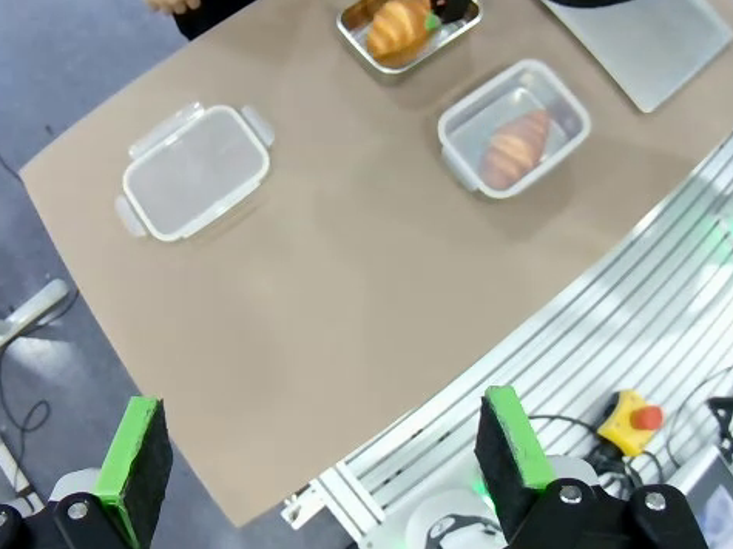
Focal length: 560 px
Query: So how far away from us is the spot at pixel (239, 47) in this picture in metres?
Result: 0.748 metres
Query: Give me the range from the camera to the spot at pixel (198, 398). [metres]
Result: 0.674 metres
Query: How far away does the spot at pixel (705, 6) sit from the point where this was shot in metres?
Result: 0.785 metres
Query: distance from camera to the spot at pixel (329, 333) in metres?
Result: 0.693 metres
Query: Find the distance between the spot at pixel (514, 295) and the camera. [metres]
Result: 0.707 metres
